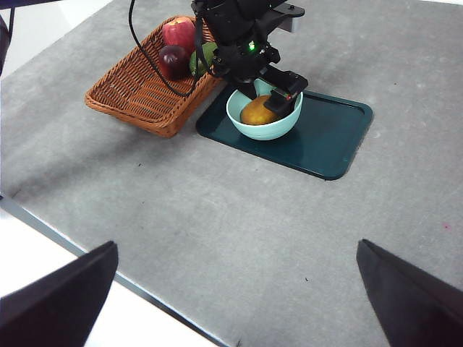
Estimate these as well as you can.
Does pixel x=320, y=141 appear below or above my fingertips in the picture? Pixel x=320, y=141 appears above the fingertips in the picture.
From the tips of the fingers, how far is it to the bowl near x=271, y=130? 14.8 inches, roughly.
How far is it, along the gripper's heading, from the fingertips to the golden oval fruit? Something like 16.0 inches.
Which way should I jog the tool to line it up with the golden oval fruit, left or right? From what I can see, right.
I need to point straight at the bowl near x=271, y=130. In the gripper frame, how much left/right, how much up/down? It's 2.0 inches right and 1.8 inches down in the gripper's frame.
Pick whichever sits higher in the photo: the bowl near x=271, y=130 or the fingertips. In the photo, the bowl near x=271, y=130 appears higher than the fingertips.
